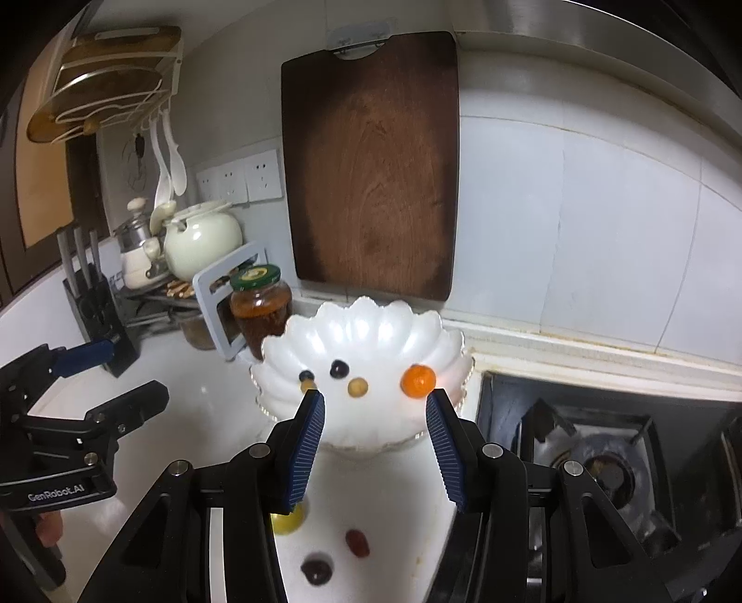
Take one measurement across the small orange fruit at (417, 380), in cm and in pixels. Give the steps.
Real size ≈ 4.6 cm
Endpoints: (405, 394), (430, 368)
Size in pixels = √((430 − 405)² + (394 − 368)²) = 36 px
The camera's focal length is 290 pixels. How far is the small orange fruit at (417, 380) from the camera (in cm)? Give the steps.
Depth = focal length × real size / size in pixels = 290 × 4.6 / 36 = 37.1 cm
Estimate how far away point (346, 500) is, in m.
0.257
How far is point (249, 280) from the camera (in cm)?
39.1
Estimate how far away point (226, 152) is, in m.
0.441
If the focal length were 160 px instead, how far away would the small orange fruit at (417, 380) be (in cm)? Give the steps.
Depth = focal length × real size / size in pixels = 160 × 4.6 / 36 = 20.4 cm
